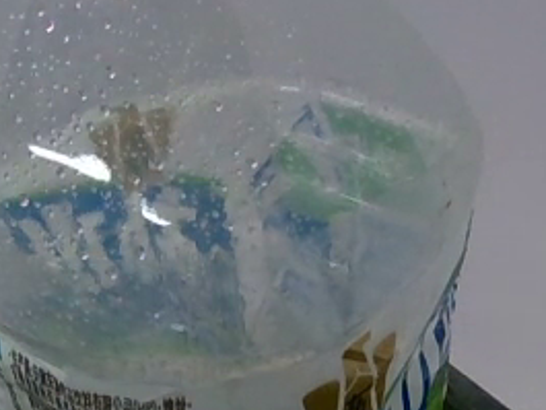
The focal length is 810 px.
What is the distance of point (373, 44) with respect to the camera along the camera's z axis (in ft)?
1.447

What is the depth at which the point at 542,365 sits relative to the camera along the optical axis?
1.716 feet

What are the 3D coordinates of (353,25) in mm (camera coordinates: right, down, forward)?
(43, -95, 442)

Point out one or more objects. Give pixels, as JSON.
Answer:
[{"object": "bottle", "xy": [205, 338]}]

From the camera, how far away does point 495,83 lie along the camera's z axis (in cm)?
41.1

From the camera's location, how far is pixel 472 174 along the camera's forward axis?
0.456m

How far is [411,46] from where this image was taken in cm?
42.9

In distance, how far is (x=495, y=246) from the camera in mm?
484

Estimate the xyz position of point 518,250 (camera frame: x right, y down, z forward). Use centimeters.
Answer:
(14.3, 2.7, 47.2)

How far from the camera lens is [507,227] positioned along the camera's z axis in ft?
1.533

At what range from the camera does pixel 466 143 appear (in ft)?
1.465
